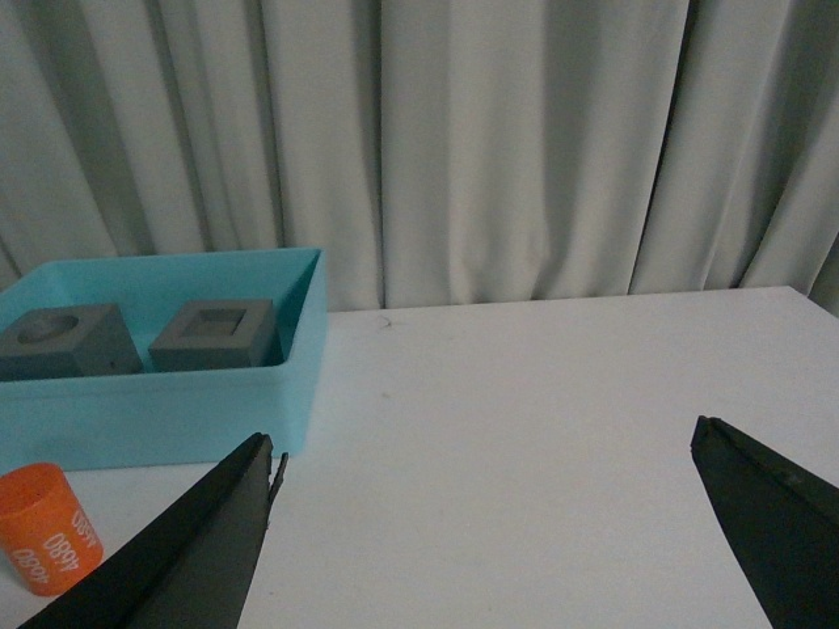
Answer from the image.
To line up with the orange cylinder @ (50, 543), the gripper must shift left.
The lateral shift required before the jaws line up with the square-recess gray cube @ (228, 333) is 18.9 cm to the left.
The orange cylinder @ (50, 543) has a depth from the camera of 33.5 cm.
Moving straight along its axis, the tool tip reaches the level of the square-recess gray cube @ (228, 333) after 34.2 cm.
